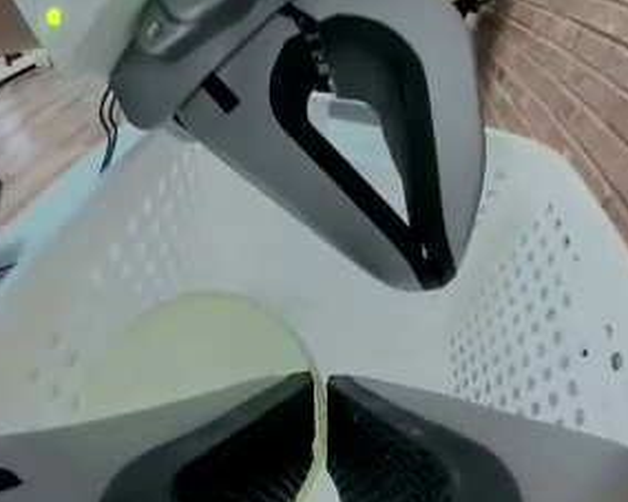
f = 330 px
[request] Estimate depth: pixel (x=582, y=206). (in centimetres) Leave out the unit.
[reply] 15.9
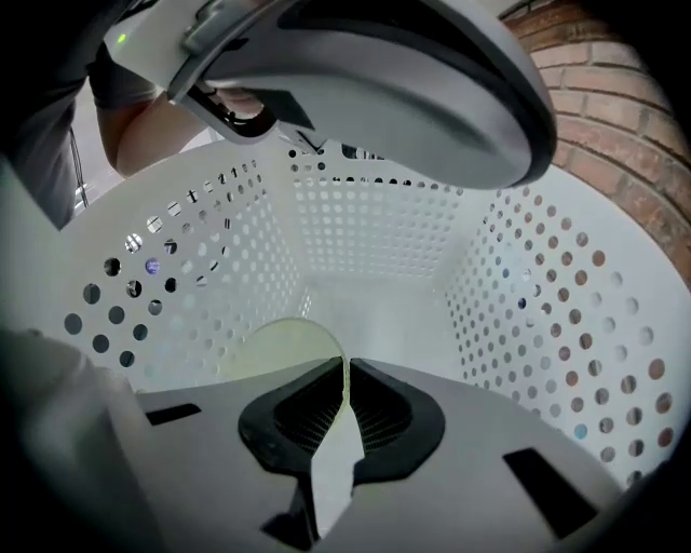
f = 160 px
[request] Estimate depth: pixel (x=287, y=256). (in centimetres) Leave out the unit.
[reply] 22.8
